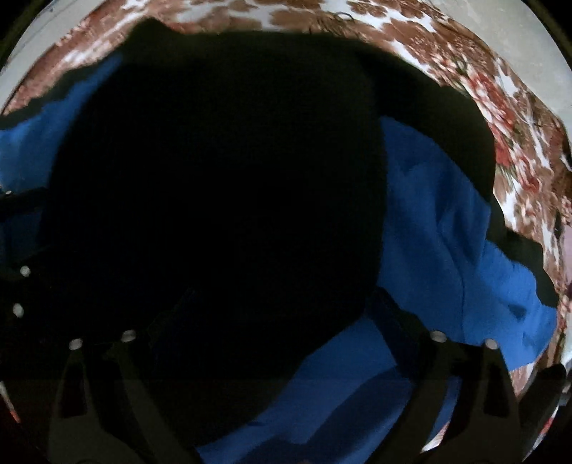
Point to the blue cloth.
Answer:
(446, 243)

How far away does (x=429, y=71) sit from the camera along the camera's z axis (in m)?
0.225
